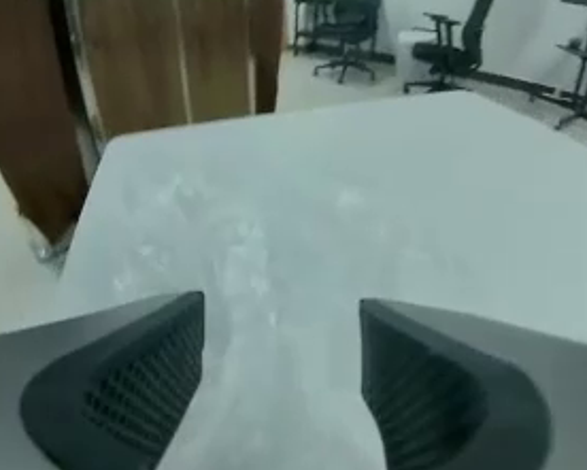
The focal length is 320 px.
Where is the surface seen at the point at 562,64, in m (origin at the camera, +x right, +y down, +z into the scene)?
(2.673, -1.472, 2.290)

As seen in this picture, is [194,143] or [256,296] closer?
[256,296]

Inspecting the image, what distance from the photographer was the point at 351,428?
0.511ft

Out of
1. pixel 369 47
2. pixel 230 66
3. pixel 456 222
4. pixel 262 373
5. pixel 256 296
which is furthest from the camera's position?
pixel 369 47

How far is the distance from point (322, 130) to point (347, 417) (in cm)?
31.6

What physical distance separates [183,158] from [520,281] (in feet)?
1.091

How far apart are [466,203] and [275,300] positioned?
0.193 metres

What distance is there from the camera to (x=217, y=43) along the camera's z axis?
1.069 metres

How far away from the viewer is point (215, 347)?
189 millimetres

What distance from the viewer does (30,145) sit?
83.7cm

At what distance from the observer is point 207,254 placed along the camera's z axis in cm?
24.2

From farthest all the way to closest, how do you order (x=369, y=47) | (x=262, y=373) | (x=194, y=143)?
(x=369, y=47) → (x=194, y=143) → (x=262, y=373)

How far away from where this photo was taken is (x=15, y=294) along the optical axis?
1.016m

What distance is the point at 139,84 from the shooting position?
0.921 meters

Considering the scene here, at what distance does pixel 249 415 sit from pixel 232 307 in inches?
2.70

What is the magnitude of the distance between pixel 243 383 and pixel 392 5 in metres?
4.043

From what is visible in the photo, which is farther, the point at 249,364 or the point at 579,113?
the point at 579,113

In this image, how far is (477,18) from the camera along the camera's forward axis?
6.189ft

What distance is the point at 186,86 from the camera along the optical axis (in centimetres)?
106.9

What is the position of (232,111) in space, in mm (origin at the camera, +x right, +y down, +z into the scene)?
(-272, -539, 1329)

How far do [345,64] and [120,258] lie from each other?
3.291 meters

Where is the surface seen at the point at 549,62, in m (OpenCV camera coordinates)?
(2.577, -1.523, 2.359)
